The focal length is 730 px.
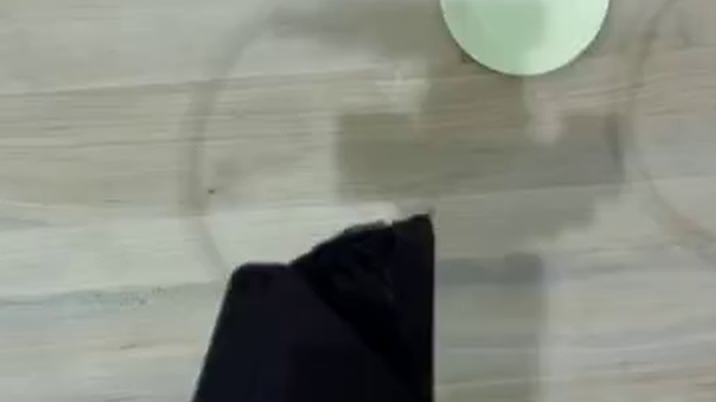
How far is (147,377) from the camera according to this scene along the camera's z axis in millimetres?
541

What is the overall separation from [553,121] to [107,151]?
1.006 ft

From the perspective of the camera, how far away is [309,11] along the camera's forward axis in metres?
0.493

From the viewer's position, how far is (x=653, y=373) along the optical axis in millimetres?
522

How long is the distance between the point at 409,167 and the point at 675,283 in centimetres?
21.1

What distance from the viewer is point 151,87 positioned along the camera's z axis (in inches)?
19.95

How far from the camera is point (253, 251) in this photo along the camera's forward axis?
522 millimetres

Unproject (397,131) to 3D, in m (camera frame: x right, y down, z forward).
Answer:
(0.028, -0.049, 0.503)

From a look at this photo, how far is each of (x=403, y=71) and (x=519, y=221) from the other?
13.3cm

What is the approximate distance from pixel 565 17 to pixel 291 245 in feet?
0.807

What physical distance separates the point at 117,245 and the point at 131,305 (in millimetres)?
44

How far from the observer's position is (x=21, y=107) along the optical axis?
0.513 metres

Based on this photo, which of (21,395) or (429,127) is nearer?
(429,127)

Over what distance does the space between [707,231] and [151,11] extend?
0.415 m

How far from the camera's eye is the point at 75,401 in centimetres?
54.7

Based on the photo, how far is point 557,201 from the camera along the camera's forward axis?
505 millimetres

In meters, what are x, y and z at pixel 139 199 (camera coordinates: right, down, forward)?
(-0.149, -0.002, 0.520)

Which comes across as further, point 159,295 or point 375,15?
point 159,295

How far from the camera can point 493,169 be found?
19.81 inches

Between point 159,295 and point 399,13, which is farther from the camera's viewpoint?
point 159,295

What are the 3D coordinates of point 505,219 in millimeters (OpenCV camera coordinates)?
(105, 13, 509)
